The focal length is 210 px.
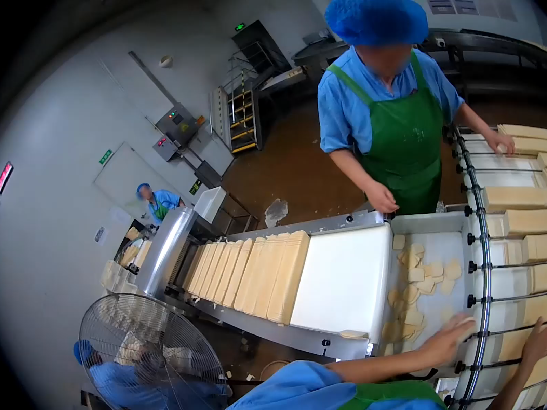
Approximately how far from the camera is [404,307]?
66.7 centimetres

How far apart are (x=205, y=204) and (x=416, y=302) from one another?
2.18 m

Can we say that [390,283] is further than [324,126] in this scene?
Yes

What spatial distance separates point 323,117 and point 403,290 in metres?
0.76

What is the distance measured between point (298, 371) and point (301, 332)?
0.40m

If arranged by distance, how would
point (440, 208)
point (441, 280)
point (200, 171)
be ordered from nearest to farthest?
point (441, 280) < point (440, 208) < point (200, 171)

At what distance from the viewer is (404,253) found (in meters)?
0.79

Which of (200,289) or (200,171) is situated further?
(200,171)

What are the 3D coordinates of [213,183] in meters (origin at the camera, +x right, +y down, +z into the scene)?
(-1.207, -0.446, 4.122)

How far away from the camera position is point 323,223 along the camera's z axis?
0.88m

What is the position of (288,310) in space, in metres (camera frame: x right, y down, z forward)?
(0.051, 0.395, 0.713)

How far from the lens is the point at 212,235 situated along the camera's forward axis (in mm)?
1504

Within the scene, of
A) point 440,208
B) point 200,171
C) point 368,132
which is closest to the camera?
point 368,132

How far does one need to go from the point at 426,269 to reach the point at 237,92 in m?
4.21

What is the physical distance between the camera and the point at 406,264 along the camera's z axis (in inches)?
29.54

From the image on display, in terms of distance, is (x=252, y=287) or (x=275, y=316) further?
(x=252, y=287)

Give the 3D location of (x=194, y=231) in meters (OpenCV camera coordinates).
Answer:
(-0.639, 0.209, 1.604)

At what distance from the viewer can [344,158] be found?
2.388ft

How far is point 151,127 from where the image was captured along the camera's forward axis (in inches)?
128.20

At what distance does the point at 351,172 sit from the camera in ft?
2.32

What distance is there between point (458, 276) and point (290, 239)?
78.3cm

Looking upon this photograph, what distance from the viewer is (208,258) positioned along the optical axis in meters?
1.34

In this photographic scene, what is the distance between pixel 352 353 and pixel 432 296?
459 mm
